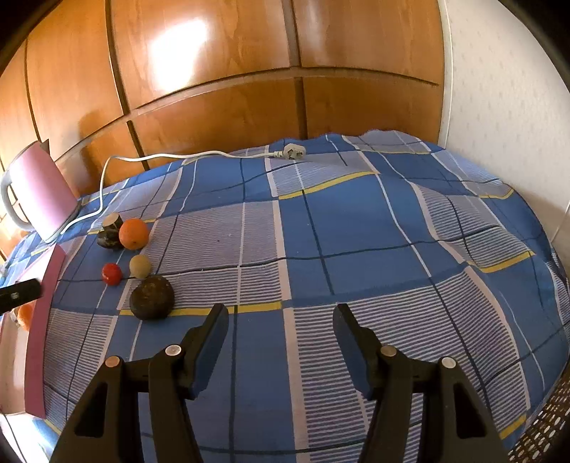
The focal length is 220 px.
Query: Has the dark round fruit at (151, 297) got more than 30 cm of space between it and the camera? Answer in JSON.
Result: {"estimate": false}
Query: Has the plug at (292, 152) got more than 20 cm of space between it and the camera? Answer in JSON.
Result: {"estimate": true}
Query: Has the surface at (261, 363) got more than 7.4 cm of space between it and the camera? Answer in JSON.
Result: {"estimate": true}
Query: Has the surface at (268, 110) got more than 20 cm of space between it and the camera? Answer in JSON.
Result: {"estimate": true}
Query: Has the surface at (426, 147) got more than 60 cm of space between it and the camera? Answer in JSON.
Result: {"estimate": false}
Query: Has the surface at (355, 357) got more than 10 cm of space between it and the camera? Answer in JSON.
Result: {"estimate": false}
